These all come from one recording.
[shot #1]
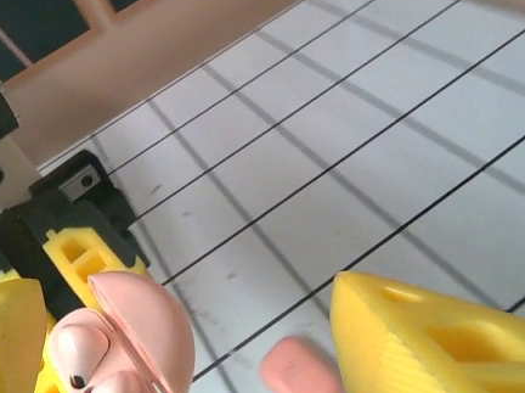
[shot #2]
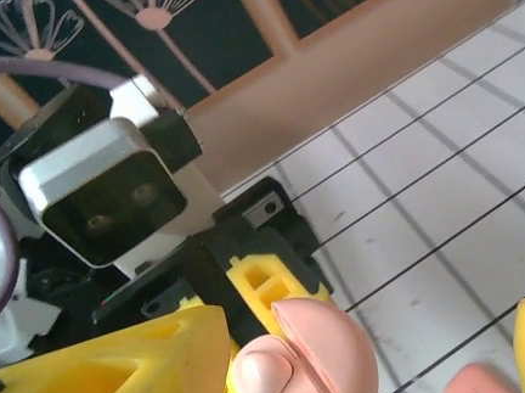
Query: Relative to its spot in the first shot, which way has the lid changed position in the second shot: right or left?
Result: right
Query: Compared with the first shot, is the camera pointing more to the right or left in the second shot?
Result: left
